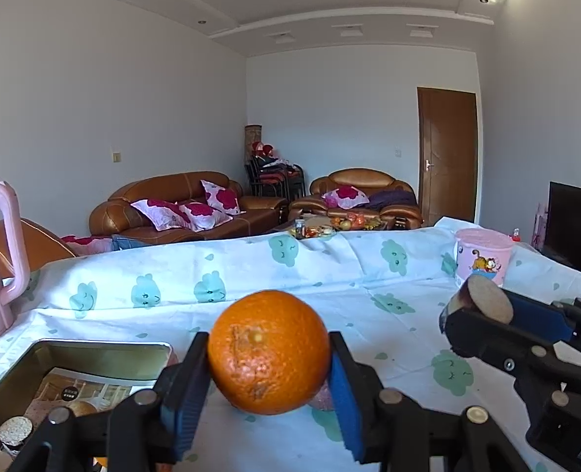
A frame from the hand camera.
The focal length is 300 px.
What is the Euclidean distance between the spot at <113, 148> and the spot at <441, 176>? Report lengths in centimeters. Approx. 404.1 centimeters
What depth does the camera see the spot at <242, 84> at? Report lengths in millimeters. Approx. 4326 millimeters
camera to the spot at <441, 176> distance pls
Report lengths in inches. Approx. 151.2 inches
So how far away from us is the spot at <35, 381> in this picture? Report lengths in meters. Approx. 0.177 meters
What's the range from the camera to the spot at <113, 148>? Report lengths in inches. Approx. 91.6 inches
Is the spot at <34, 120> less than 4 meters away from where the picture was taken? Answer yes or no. Yes
